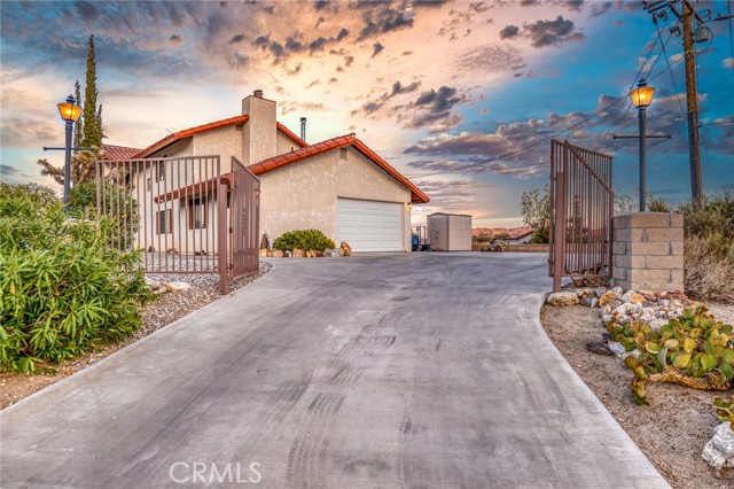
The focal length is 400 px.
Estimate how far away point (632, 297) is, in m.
5.254
